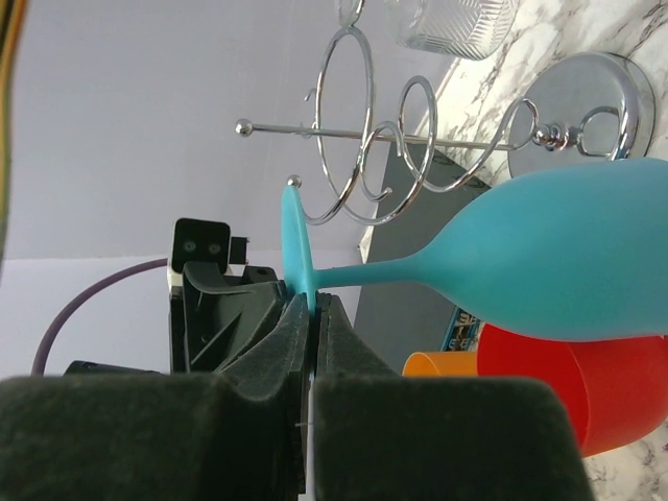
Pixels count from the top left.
Q1. Can you tell how far the surface at (614, 482) is from the camera?
[1] 0.16 metres
[2] 0.24 metres
[3] 0.35 metres
[4] 0.11 metres
A1. [3] 0.35 metres

Q2. From where this photo was taken, how far away is the surface at (26, 166)?
[1] 2.76 metres
[2] 0.63 metres
[3] 1.31 metres
[4] 5.80 metres
A2. [2] 0.63 metres

Q3. What's the z-distance of the surface at (398, 225) from the camera?
[1] 3.91 metres
[2] 1.20 metres
[3] 0.66 metres
[4] 2.16 metres
A3. [3] 0.66 metres

Q4. Which of the surface at (117, 69) and the surface at (333, 319) is the camera farther from?
[1] the surface at (333, 319)
[2] the surface at (117, 69)
A4. [2] the surface at (117, 69)

Q5. Of the surface at (253, 108) and the surface at (300, 38), which sits deeper in the scene?
[1] the surface at (253, 108)
[2] the surface at (300, 38)
A5. [1] the surface at (253, 108)

Q6. In three-dimensional space, how far apart are the surface at (300, 38) and the surface at (614, 482)?
[1] 0.59 metres
[2] 0.30 metres
[3] 0.16 metres
A6. [1] 0.59 metres

